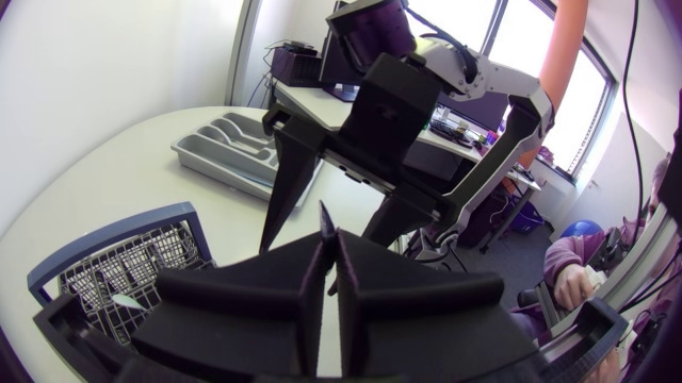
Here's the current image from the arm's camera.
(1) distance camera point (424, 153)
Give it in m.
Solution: Its depth is about 2.224m.
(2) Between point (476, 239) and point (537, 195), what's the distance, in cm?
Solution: roughly 167.0cm
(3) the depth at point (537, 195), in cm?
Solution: Its depth is about 227.8cm.
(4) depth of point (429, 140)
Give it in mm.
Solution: Looks like 1262mm.
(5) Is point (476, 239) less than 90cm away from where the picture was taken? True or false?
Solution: False
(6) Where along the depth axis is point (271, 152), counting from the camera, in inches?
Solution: 24.2in or so.
